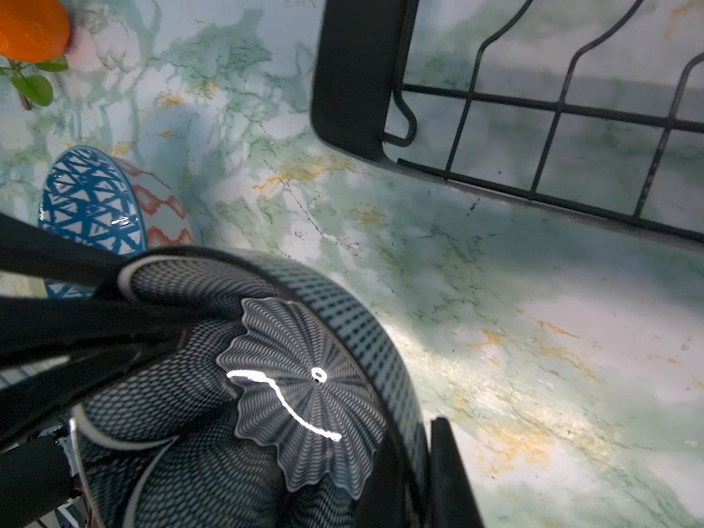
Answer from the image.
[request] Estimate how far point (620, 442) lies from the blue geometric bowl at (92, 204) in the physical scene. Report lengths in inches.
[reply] Approximately 13.5 inches.
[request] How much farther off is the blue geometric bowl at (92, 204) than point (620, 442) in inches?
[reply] Approximately 5.1 inches.
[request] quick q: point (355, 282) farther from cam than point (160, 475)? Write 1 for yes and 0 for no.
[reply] 1
